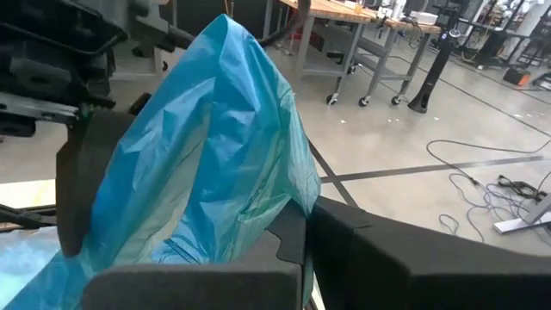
Work out how far the point at x=314, y=67 is from the camera's viewpoint.
(a) 200 centimetres
(b) 321 centimetres
(b) 321 centimetres
How far does the point at x=248, y=179 lie from the point of view of this shot?
(a) 26 centimetres
(b) 11 centimetres
(c) 17 centimetres
(d) 7 centimetres
(b) 11 centimetres
Compute the norm of the vector from the point at x=43, y=130 to the point at x=314, y=67.
(a) 885 centimetres
(b) 1632 centimetres
(c) 480 centimetres
(d) 260 centimetres
(d) 260 centimetres
Give me the range from the camera to the point at x=335, y=98.
(a) 333 centimetres
(b) 196 centimetres
(a) 333 centimetres
